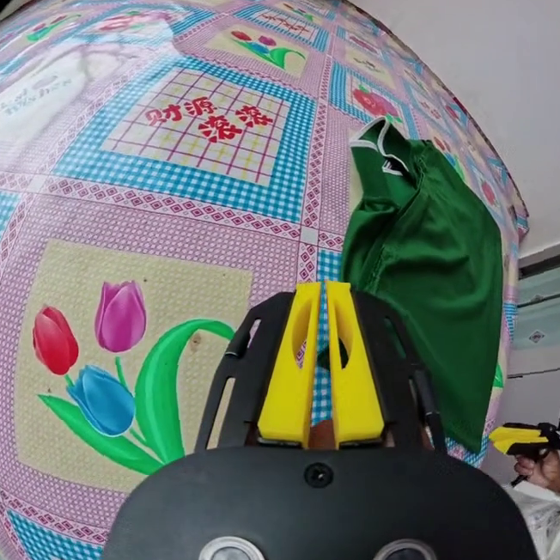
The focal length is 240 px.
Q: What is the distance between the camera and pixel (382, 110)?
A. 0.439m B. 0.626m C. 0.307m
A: A
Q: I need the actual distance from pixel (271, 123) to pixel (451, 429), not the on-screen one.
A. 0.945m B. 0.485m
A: B
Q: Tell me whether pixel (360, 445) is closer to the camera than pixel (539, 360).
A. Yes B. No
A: A
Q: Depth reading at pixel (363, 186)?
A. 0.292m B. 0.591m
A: A
